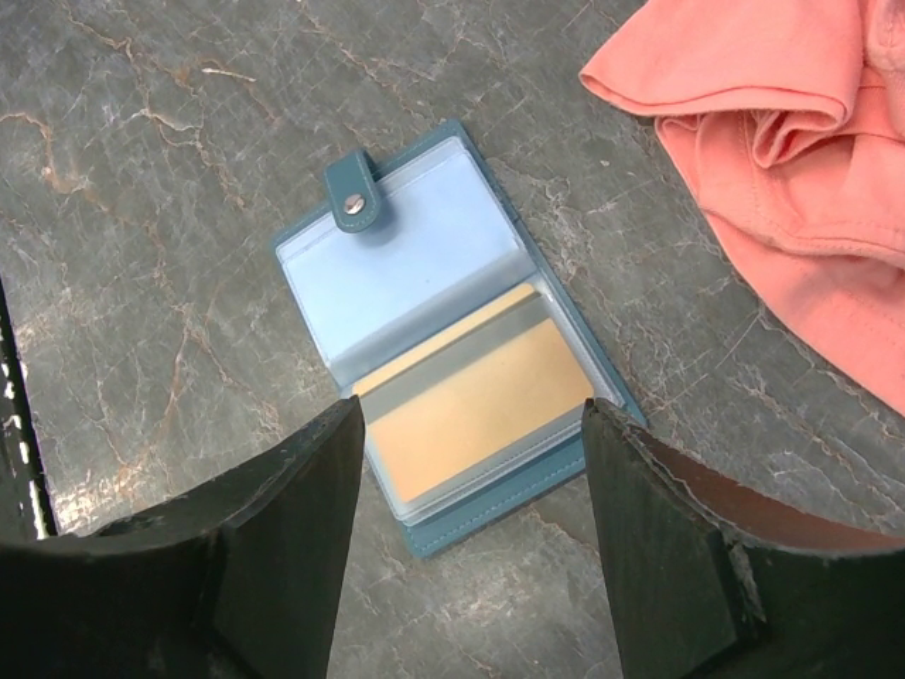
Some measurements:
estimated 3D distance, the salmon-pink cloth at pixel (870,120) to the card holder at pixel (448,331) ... 0.165 m.
